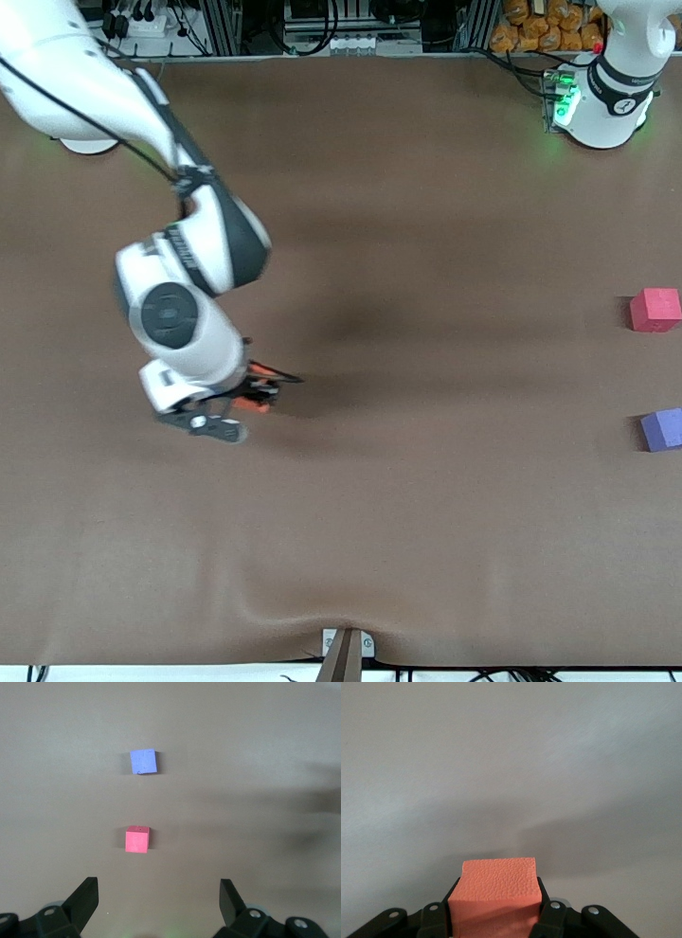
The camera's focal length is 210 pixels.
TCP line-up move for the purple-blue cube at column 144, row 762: 6 cm left / 16 cm up
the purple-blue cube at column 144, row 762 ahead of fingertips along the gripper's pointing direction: 38 cm
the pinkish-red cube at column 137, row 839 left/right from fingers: 8 cm left
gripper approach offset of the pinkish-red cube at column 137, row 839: 40 cm
